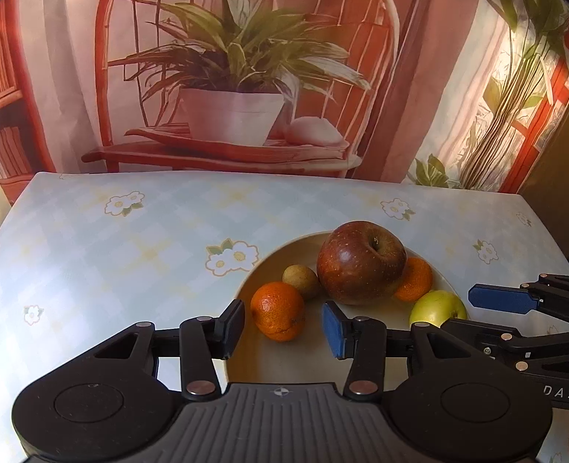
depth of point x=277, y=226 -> Estimated at 10 inches.
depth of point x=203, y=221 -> Estimated at 10 inches.
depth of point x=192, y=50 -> Estimated at 11 inches.
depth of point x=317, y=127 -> Estimated at 15 inches.
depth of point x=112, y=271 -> Estimated at 8 inches.
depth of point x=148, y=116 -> Estimated at 13 inches.
